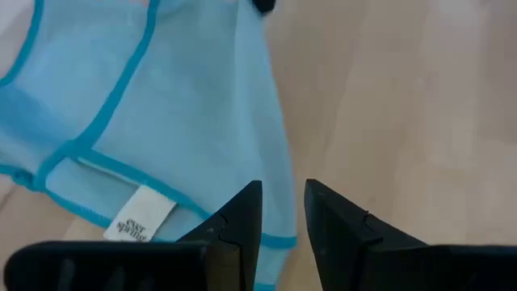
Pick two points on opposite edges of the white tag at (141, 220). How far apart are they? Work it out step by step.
Actual size ≈ 2.7 cm
Opposite edges: (122, 207), (155, 231)
Apparent size = √((155 − 122)² + (231 − 207)²) = 41 px
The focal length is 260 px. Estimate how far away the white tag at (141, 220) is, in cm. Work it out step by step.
Depth = focal length × actual size / apparent size = 260 × 2.7 / 41 = 17.1 cm
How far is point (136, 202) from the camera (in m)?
0.17
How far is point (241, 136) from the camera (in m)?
0.18
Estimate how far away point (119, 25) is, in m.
0.22
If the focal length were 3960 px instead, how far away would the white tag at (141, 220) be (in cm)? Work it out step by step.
Depth = focal length × actual size / apparent size = 3960 × 2.7 / 41 = 260.8 cm
